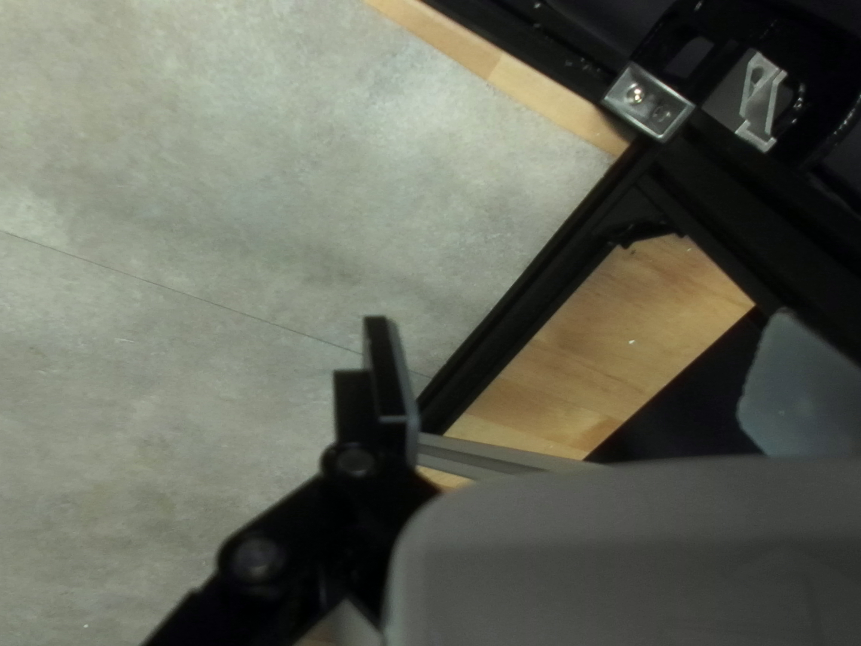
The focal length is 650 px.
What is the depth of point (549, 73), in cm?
28.8
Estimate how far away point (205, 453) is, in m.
0.429
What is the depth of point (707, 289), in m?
0.381
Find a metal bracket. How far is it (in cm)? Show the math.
Position in the image: (642, 99)
Endpoints: (615, 81), (680, 127)
Apparent size = sqrt((680 - 615)**2 + (127 - 81)**2) = 80 px
True size ~ 3.6 cm
Distance from the camera = focal length * true size / apparent size = 650 * 3.6 / 80 = 29.2 cm
